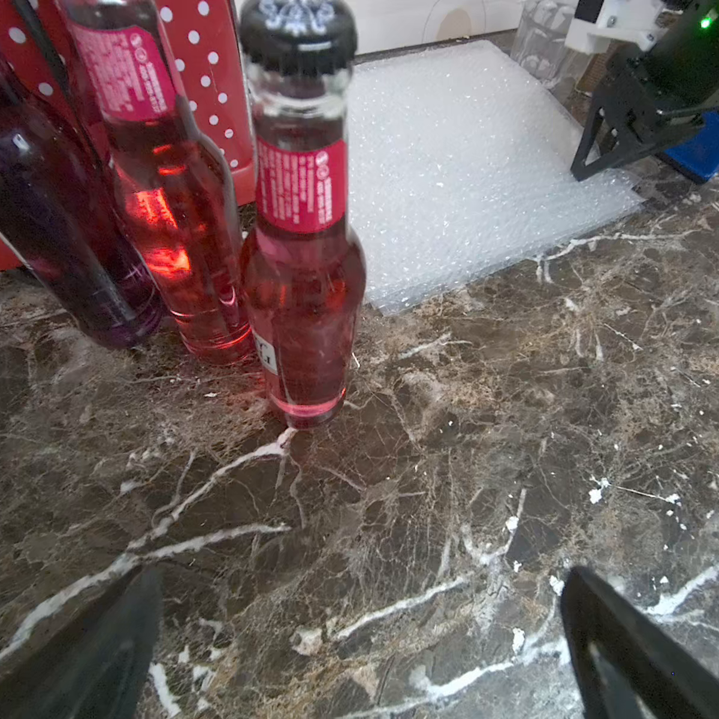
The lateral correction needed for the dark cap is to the left.
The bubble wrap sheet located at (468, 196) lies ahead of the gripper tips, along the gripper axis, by 34.0 centimeters.
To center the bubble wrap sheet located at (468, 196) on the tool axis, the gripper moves 10.1 centimeters right and 4.6 centimeters up.
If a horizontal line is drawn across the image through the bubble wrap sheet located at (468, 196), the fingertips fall below it.
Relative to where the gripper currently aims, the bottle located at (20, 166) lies 14.3 centimeters left and 8.0 centimeters up.
